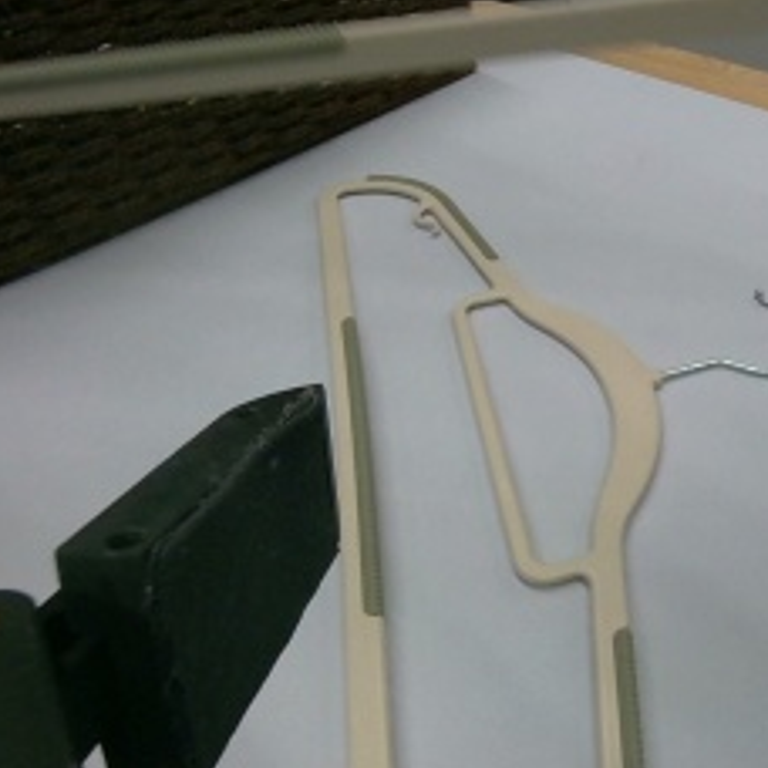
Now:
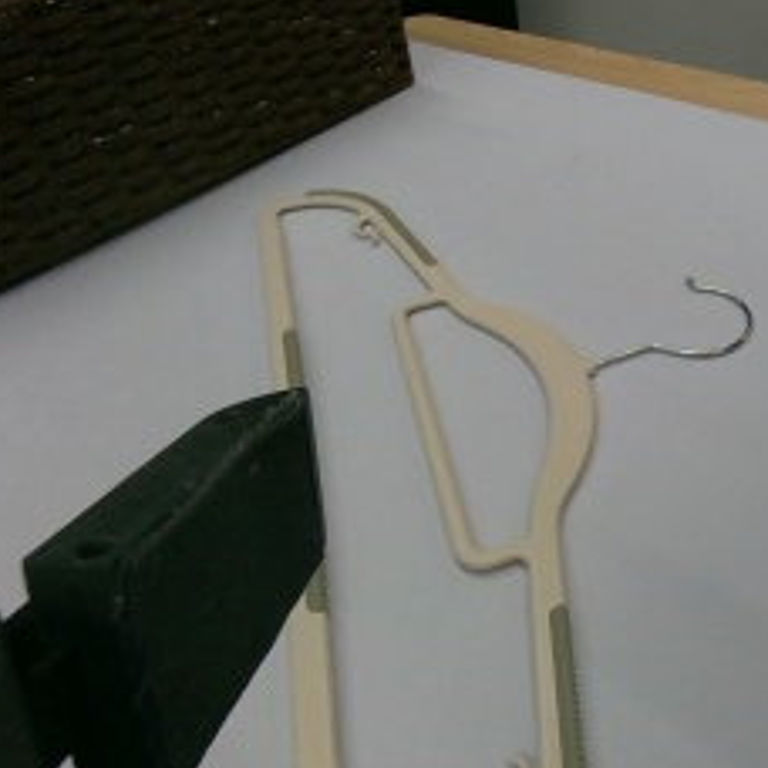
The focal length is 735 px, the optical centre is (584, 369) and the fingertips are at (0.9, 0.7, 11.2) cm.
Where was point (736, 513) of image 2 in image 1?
out of view
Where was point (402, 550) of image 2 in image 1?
[461, 558]
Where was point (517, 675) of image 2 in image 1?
[577, 698]
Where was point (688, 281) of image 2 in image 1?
[757, 295]
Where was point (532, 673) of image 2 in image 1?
[593, 697]
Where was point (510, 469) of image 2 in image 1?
[572, 481]
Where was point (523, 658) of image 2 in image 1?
[584, 681]
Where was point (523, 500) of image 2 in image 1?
[586, 514]
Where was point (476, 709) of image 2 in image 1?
[535, 731]
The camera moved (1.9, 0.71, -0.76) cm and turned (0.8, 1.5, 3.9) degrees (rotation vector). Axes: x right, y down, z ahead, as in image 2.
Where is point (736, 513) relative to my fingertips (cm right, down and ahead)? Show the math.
Same point in image 1: out of view, so can't triangulate
Estimated depth ≈ 25.1 cm
Right of the camera = (x - centre x) × depth / focal length = (736 - 584) × 25.1 / 735 = 5.2 cm
Down from the camera = (y - centre y) × depth / focal length = (513 - 369) × 25.1 / 735 = 4.9 cm
Offset = (right, down, depth) - fingertips = (5.2, 4.9, 25.1) - (0.9, 0.7, 11.2) = (4.3, 4.2, 13.9) cm
Between the fingers? no
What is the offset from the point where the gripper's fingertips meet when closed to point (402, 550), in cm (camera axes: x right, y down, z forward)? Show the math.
Same point in image 1: (461, 558)
Lens distortion: small
Without the rotation = (461, 558) rotated by (-0.8, -1.5, -3.9) degrees = (454, 579)
Disparity in x = 454 - 402 = 52 px
Pixels from centre = 454 - 584 = -130 px
Depth = (focal length × move right - pixels from centre × move ahead) / disparity = (735 × 1.9 - (-130) × (-0.76)) / 52 = (1396.5 - 98.8) / 52 = 1297.7 / 52 = 25.0 cm
Right of the camera = (x - centre x) × depth / focal length = (402 - 584) × 25.0 / 735 = -6.2 cm
Down from the camera = (y - centre y) × depth / focal length = (550 - 369) × 25.0 / 735 = 6.2 cm
Offset = (right, down, depth) - fingertips = (-6.2, 6.2, 25.0) - (0.9, 0.7, 11.2) = (-7.1, 5.5, 13.8) cm
Between the fingers? no
